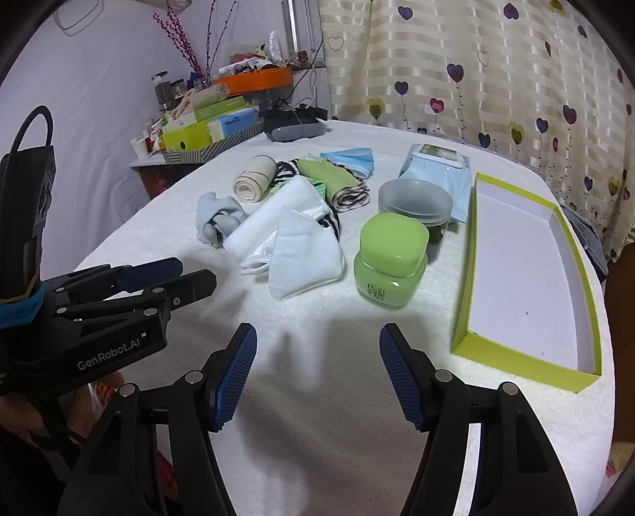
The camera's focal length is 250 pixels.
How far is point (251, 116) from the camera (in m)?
0.603
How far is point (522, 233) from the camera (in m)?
0.231
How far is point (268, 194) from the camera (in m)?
0.337
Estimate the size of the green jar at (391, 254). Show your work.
Actual span ≈ 7.0 cm
Opposite edges: (381, 305), (400, 215)
Span in pixels = sqrt((400 - 381)^2 + (305 - 215)^2) = 92 px
